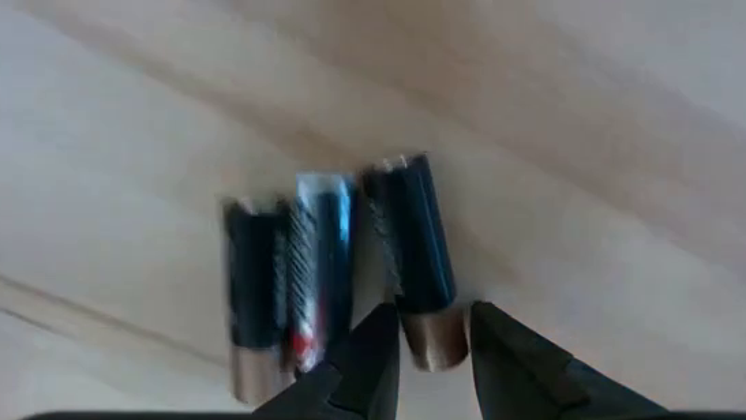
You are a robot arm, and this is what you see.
How long is the dark battery at [397, 182] at its longest point (inches)? A rough figure will do. Use a full sentence.
=> Measured along its longest side, the dark battery at [397, 182] is about 2 in.
Before I pick it up, is the dark battery at [397, 182] wider than 1 in? Reply YES or NO.
=> NO.
